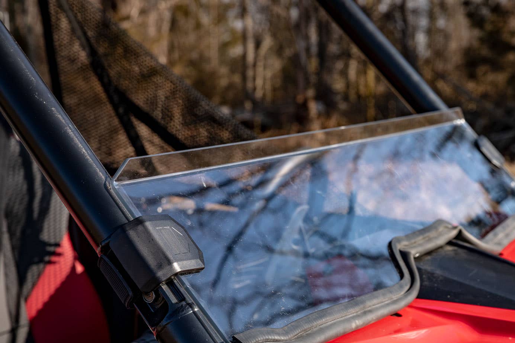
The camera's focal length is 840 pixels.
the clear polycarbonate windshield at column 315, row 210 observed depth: 1.76 m.
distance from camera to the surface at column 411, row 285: 1.65 m.
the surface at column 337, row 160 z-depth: 1.83 m.
